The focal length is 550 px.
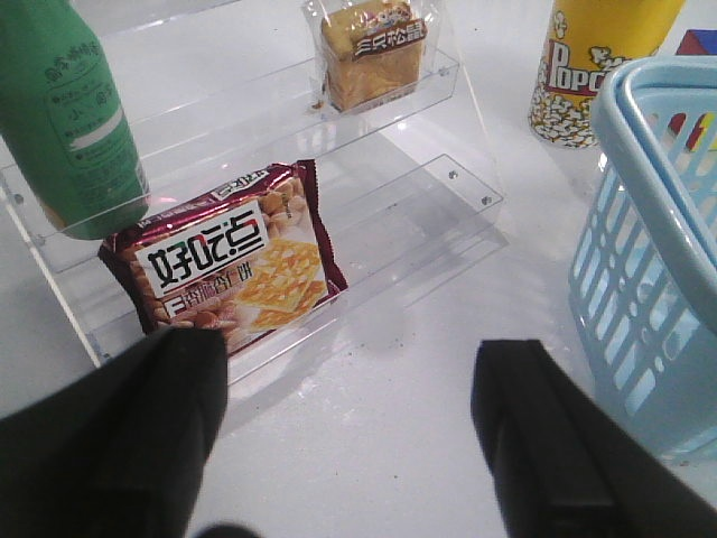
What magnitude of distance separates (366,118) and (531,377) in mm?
368

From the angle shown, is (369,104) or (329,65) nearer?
(329,65)

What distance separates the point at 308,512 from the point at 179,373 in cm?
29.0

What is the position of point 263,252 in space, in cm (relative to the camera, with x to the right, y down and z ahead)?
(-6.4, 0.6, 36.8)

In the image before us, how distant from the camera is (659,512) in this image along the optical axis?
0.219 feet

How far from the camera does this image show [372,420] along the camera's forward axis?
15.19 inches

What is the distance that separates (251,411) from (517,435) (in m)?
0.33

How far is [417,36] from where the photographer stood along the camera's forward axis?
41.6 cm

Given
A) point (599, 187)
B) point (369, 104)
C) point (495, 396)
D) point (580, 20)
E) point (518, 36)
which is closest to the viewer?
point (495, 396)

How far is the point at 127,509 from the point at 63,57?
27.0 cm

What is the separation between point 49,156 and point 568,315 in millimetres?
385

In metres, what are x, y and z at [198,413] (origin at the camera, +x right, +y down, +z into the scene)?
(-0.027, 0.028, 0.091)

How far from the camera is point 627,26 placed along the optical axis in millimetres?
476

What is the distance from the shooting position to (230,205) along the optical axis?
34.6 cm

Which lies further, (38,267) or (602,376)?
(38,267)

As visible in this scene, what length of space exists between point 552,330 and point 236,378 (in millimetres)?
248

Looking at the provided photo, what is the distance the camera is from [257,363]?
41.0 cm

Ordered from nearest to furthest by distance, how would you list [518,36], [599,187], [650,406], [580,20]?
[650,406], [599,187], [580,20], [518,36]

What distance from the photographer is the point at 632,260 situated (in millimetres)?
337

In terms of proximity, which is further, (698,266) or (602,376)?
(602,376)

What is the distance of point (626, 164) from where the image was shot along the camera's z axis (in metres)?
0.30

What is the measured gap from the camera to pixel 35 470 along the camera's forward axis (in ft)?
0.22

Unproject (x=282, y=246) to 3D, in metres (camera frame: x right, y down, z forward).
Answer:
(-0.052, 0.001, 0.376)
